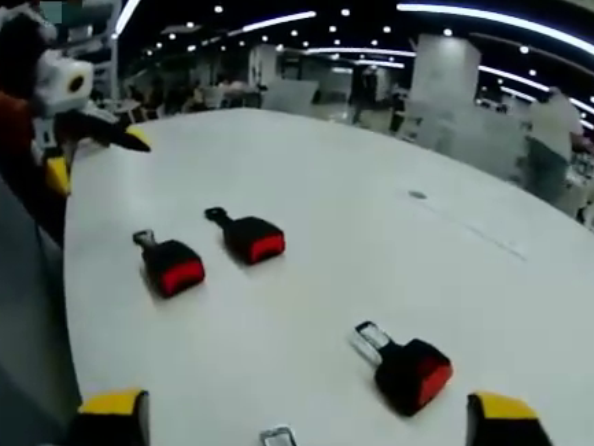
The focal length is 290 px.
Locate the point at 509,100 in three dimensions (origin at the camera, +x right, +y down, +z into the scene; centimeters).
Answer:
(357.2, -227.8, 364.2)

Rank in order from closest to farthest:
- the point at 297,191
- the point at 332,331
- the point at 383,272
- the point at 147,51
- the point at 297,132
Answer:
1. the point at 332,331
2. the point at 383,272
3. the point at 297,191
4. the point at 297,132
5. the point at 147,51

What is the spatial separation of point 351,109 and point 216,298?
568.1cm

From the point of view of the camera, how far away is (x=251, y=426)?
152 millimetres

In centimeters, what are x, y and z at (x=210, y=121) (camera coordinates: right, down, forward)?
(-40.5, -49.6, 128.4)

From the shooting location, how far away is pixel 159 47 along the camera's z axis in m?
4.564

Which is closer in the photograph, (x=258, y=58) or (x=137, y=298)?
(x=137, y=298)

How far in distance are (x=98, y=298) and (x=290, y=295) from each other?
0.670ft

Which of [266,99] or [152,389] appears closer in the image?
[152,389]

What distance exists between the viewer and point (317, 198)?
49.7 centimetres

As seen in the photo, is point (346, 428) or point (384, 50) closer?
point (346, 428)

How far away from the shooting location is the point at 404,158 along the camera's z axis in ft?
2.688

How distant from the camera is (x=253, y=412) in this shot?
6.39 inches

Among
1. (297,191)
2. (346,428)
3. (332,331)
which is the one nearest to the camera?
(346,428)

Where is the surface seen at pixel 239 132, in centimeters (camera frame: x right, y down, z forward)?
(-20.5, -33.3, 100.2)

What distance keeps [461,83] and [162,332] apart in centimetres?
509.0

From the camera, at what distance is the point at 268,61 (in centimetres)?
529.5

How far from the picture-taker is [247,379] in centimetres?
18.6

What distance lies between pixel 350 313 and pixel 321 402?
9.9 centimetres

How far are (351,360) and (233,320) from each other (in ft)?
0.352

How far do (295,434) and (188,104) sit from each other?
5.454m

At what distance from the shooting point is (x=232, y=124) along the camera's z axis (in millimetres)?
1181

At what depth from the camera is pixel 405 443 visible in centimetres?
14.2
